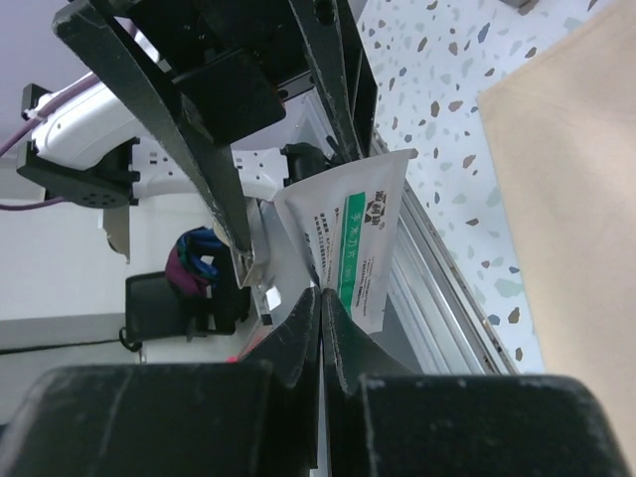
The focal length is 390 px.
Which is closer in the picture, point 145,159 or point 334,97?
point 334,97

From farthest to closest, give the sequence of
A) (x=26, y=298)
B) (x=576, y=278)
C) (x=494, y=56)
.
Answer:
(x=26, y=298), (x=494, y=56), (x=576, y=278)

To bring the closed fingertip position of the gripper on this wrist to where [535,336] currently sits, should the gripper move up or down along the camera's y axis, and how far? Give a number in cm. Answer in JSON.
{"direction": "down", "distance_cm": 7.3}

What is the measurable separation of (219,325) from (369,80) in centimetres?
228.2

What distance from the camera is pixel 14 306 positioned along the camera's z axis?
6.992 ft

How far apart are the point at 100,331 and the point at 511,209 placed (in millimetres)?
2629

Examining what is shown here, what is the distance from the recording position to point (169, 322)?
2.304 m

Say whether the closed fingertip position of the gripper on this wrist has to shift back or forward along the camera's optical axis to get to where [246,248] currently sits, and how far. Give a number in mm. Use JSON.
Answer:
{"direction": "forward", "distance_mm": 45}

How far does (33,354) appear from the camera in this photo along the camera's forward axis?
7.473ft

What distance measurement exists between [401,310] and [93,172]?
0.415 metres

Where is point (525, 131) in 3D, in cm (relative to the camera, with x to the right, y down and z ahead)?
(20.1, -11.4, 39.1)

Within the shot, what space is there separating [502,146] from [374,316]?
0.329 m

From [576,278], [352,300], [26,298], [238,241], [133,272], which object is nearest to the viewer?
[352,300]

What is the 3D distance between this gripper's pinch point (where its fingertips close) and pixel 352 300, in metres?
0.014

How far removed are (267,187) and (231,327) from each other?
76.28 inches

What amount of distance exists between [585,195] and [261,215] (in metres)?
0.791

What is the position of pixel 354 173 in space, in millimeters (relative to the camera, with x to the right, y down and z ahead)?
(9, -22, 119)

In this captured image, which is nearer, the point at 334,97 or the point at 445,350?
the point at 334,97

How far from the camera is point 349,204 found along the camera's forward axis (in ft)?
0.405

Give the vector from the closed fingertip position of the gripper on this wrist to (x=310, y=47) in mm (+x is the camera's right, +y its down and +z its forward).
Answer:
(-5, -98, 9)

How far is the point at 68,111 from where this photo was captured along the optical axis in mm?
351

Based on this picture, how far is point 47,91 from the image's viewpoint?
1.285ft

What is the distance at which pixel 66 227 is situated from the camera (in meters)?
2.433

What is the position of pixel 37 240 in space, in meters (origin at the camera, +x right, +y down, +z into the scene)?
(-1.739, -0.022, 2.325)

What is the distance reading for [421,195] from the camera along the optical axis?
1.720 feet

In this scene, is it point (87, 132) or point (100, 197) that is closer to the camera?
point (87, 132)

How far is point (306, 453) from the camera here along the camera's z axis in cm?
6.9
